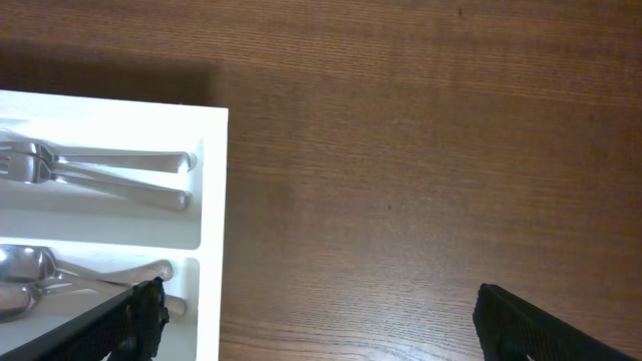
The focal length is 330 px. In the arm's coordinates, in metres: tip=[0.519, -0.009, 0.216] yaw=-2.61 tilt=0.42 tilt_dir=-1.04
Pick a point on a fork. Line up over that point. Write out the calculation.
Fork: at (25, 168)
Where the gripper would land: (319, 214)
Error right in the image ≈ -0.274 m
Error up in the image ≈ 0.041 m
Image right, in the arm's axes = (cos(yaw), sin(yaw)) = (cos(-2.61), sin(-2.61)) = (-0.862, -0.507)
Image up, in the arm's axes = (-sin(yaw), cos(yaw)) = (0.507, -0.862)
Move = error right × image right + error up × image up = -0.274 × (-0.862, -0.507) + 0.041 × (0.507, -0.862) = (0.257, 0.104) m
New position = tip + move = (0.519, -0.009) + (0.257, 0.104) = (0.776, 0.095) m
Length of the move = √(0.257² + 0.104²) = 0.277 m
Already lined up (within 0.02 m)? 0.277 ≥ 0.02, so no
